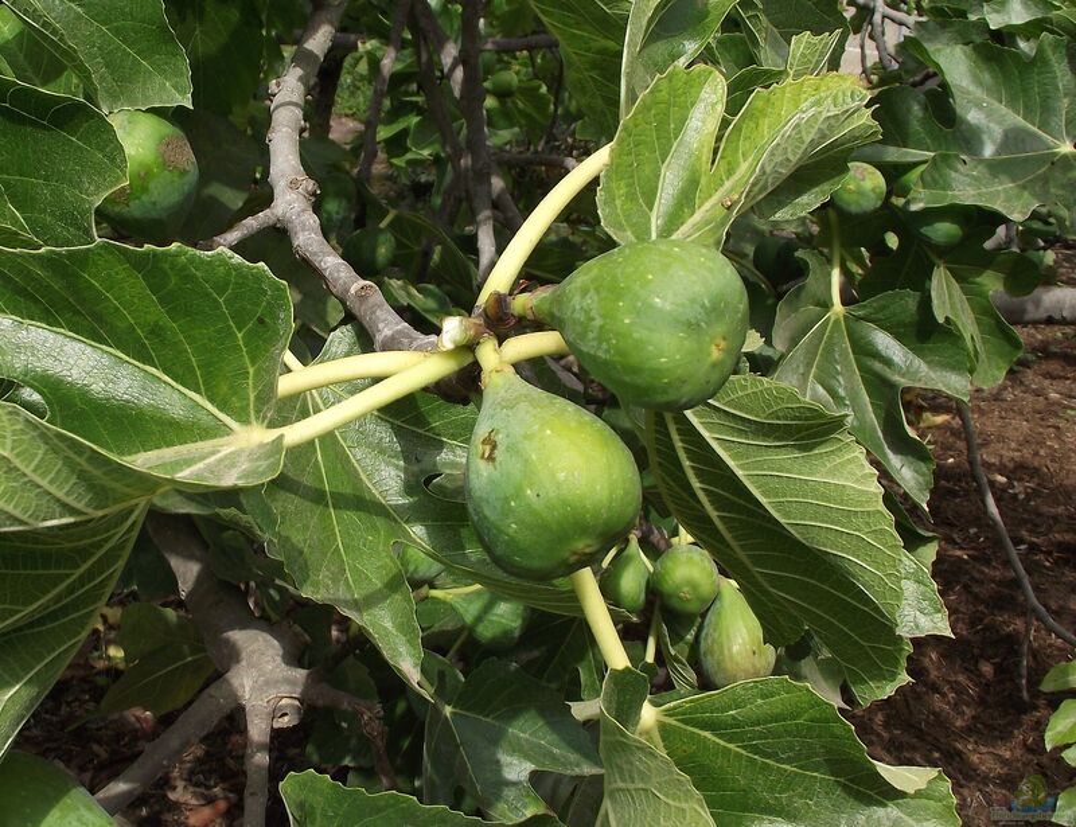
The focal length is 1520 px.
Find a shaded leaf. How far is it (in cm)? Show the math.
Location: (798, 525)
Endpoints: (701, 406), (905, 681)
Apparent span = √((905 − 701)² + (681 − 406)²) = 342 px
Real span ≈ 11.6 cm
Distance from the camera = focal length × real span / apparent span = 1520 × 11.6 / 342 = 51.6 cm
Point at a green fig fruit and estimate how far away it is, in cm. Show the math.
Location: (652, 322)
Endpoints: (531, 305), (744, 335)
Apparent span = √((744 − 531)² + (335 − 305)²) = 215 px
Real span ≈ 5.8 cm
Distance from the camera = focal length × real span / apparent span = 1520 × 5.8 / 215 = 41.0 cm
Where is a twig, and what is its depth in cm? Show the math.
Location: (171, 745)
Endpoints: (104, 807), (233, 687)
Apparent span = √((233 − 104)² + (807 − 687)²) = 176 px
Real span ≈ 7.3 cm
Distance from the camera = focal length × real span / apparent span = 1520 × 7.3 / 176 = 63.0 cm
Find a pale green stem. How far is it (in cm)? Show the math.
Location: (375, 397)
Endpoints: (271, 437), (472, 354)
Apparent span = √((472 − 271)² + (437 − 354)²) = 217 px
Real span ≈ 6.1 cm
Distance from the camera = focal length × real span / apparent span = 1520 × 6.1 / 217 = 42.7 cm
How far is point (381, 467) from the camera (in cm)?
54.1
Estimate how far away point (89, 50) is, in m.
0.52
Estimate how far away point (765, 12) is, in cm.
72.5
